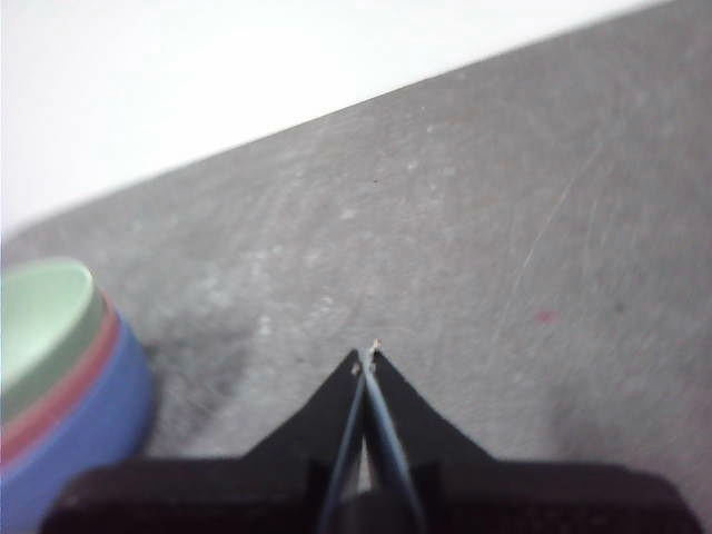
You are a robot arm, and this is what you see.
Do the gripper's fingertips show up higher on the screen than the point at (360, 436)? Yes.
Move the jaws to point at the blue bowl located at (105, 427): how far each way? Left: 5.6 in, then down: 4.4 in.
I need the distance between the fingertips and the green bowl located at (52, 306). 11.6 in.
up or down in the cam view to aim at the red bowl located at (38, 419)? Down.
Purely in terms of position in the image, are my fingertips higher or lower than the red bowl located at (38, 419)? Higher.
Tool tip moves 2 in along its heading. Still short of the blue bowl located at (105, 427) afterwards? Yes.
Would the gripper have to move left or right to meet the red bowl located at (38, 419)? Left.
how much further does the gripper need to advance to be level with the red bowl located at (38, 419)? 3.4 in.
